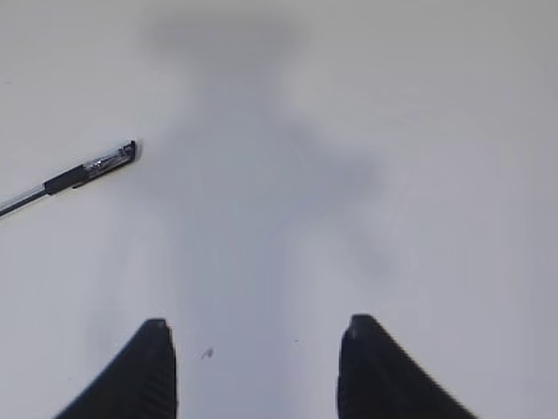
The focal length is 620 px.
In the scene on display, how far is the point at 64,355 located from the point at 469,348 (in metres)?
0.26

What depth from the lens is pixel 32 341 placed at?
413 mm

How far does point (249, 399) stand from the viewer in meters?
0.40

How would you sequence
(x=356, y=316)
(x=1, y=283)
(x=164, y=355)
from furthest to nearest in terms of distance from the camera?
(x=1, y=283)
(x=356, y=316)
(x=164, y=355)

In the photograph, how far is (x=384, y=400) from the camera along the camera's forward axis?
87mm

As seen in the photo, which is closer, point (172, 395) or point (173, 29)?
point (172, 395)

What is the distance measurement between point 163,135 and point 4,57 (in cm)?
13.5

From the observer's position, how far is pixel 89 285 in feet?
1.36

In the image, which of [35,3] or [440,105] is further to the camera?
[35,3]

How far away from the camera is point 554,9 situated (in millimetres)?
416

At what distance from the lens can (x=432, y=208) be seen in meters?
0.40

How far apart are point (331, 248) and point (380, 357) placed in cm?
30.5

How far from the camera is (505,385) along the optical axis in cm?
38.2

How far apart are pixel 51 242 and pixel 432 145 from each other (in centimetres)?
26.2

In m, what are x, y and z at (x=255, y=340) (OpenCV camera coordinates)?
(-0.015, 0.084, 0.400)

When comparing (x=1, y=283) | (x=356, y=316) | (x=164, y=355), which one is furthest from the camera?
(x=1, y=283)

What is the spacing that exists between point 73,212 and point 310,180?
0.16m

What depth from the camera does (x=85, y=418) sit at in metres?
0.08

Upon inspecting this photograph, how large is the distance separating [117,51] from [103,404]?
392 millimetres

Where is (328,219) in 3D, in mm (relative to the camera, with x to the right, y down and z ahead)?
(32, 7, 407)

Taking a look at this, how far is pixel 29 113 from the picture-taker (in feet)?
1.44

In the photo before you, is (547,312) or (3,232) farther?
(3,232)

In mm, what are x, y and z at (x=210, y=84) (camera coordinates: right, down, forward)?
(-47, -86, 430)
